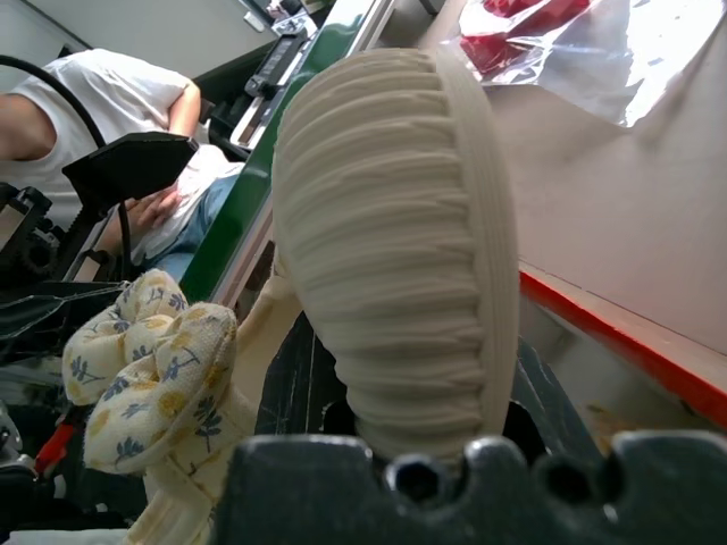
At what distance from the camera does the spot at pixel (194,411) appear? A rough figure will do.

Estimated at 9 cm.

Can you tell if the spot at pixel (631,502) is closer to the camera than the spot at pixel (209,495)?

Yes.

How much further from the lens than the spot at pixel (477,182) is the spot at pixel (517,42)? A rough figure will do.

28 cm more distance.

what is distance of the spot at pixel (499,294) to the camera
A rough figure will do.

About 6 cm.

